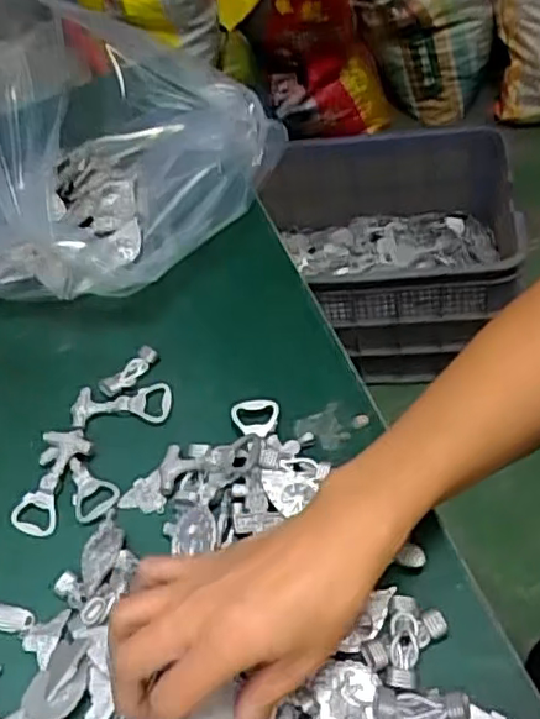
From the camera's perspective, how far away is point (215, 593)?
1.066 ft

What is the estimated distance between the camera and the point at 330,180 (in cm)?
139.4

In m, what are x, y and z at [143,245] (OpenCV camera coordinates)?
(-0.098, -0.089, 0.596)

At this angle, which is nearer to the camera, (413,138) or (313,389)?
(313,389)

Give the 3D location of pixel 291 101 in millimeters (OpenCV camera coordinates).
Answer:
(48, -593, 1777)

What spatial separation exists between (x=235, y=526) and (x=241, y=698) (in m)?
0.108

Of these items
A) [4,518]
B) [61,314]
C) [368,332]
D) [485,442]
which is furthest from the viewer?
[368,332]

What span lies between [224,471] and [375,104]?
5.175 feet

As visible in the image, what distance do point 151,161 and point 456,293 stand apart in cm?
66.4

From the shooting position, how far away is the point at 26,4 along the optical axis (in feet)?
5.091

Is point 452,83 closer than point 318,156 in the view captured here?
No

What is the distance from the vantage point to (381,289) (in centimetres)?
118.7

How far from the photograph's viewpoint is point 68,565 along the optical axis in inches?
17.79

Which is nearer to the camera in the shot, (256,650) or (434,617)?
(256,650)

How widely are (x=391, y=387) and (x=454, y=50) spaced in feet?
2.918

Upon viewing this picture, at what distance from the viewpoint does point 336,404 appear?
484mm

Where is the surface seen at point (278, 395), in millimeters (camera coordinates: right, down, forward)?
(6, 24, 491)

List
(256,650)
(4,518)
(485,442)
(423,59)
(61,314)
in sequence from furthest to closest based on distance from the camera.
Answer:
(423,59) > (61,314) > (4,518) > (485,442) > (256,650)

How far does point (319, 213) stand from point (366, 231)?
9.7 centimetres

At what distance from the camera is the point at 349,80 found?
1.786 m

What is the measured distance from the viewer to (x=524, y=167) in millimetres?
1663

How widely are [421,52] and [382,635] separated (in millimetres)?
1655

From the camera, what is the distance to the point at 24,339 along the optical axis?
57.2 centimetres
